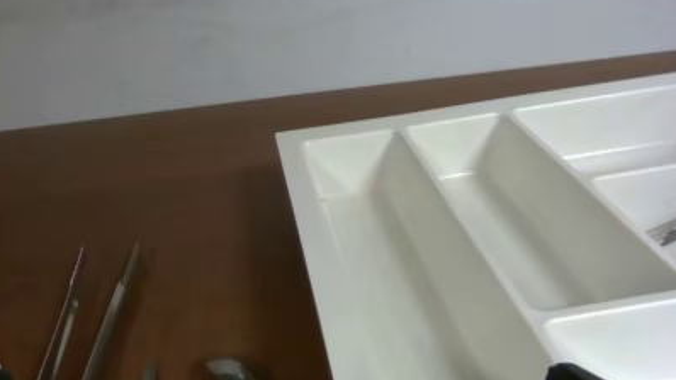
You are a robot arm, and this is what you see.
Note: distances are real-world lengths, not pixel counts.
est. distance the spot at (666, 289) to the spot at (343, 328) = 16.0 centimeters
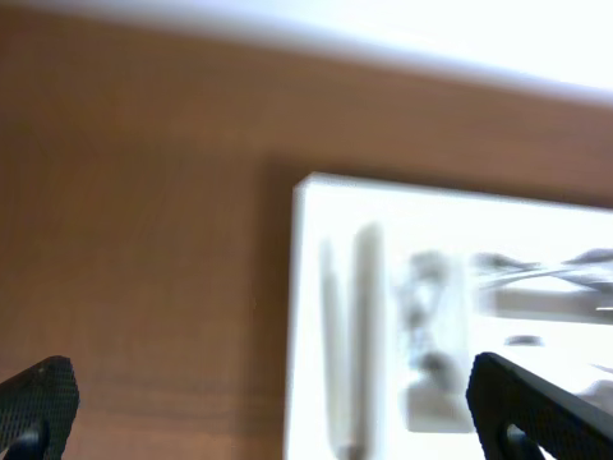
est. distance the spot at (279, 322) to the spot at (451, 81) = 32.0 centimeters
